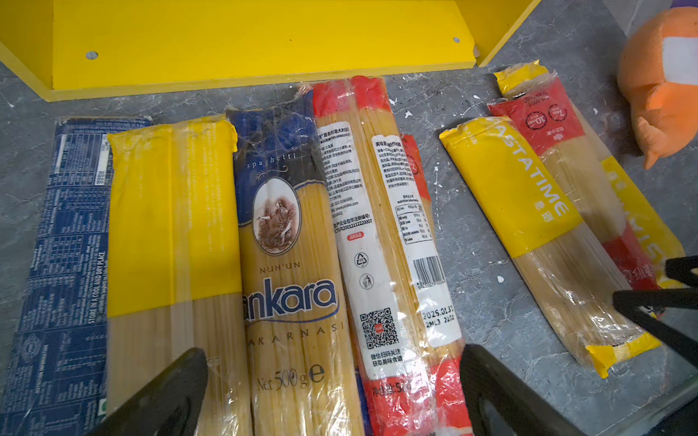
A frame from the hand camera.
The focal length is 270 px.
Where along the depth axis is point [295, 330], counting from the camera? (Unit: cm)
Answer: 17.7cm.
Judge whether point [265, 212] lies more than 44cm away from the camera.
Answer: Nope.
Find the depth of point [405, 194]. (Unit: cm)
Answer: 22.4cm.
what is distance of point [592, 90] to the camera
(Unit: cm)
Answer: 43.7cm.
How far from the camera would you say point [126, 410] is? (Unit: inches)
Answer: 2.5in.
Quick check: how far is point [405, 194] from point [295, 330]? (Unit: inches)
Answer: 5.1in.
